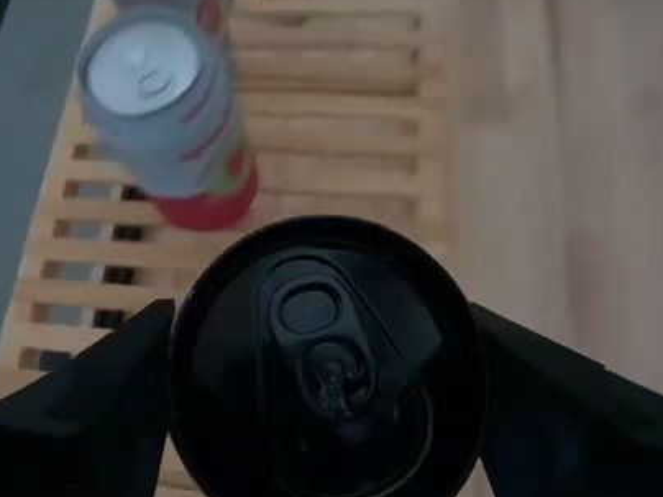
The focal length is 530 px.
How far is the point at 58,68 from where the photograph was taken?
1546 millimetres

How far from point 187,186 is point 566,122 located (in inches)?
15.92

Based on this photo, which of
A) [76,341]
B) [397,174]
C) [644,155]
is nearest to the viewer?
[76,341]

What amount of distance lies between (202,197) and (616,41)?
0.480 m

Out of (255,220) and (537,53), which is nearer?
(255,220)

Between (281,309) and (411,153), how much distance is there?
9.80 inches

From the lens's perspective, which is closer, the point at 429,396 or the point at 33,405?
the point at 33,405

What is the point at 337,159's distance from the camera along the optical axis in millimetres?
325

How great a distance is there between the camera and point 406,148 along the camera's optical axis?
32.5cm

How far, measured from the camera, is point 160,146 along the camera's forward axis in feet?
0.700

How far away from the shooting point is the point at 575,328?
1.492 feet

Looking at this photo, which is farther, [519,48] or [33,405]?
[519,48]

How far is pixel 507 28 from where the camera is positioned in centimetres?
55.6

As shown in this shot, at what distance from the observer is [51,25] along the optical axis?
1.603m

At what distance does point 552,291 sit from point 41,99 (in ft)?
5.126

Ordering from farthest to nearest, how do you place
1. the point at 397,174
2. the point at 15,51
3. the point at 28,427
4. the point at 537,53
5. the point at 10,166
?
the point at 15,51
the point at 10,166
the point at 537,53
the point at 397,174
the point at 28,427

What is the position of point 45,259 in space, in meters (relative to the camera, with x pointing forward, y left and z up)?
(0.306, 0.173, -0.007)

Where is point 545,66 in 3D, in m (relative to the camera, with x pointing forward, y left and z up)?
(0.539, -0.209, 0.179)

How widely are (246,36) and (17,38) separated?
1.645 meters

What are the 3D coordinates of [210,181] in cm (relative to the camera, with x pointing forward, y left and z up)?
(25.4, 5.9, 3.3)

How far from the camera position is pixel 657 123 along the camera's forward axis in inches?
20.29

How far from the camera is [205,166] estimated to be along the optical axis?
0.788ft

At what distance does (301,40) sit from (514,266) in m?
0.263
